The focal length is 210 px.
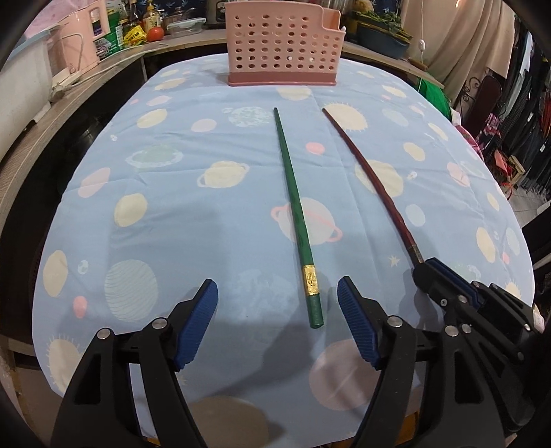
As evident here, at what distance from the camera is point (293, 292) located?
0.417ft

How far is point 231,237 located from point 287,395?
11.0 cm

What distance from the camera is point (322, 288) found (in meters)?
0.129

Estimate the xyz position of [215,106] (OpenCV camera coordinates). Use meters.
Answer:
(-0.080, -0.153, 0.238)

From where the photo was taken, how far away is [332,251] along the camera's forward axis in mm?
143

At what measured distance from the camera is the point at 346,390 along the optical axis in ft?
0.308

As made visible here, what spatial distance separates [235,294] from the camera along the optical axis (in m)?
0.124

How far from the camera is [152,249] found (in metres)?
0.134

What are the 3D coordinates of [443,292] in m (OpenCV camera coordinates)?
(0.112, 0.046, 0.104)

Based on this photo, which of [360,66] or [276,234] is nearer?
[276,234]

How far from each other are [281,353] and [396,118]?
334mm

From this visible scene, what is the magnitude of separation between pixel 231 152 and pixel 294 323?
0.155 metres

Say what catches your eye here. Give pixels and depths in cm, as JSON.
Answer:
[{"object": "green chopstick", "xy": [296, 214], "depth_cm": 15.6}]

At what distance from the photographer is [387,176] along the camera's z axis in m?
0.188

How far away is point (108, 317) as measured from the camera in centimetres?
10.4

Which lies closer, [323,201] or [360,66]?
[323,201]

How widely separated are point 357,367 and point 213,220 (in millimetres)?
141

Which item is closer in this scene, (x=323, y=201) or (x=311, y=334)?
(x=311, y=334)
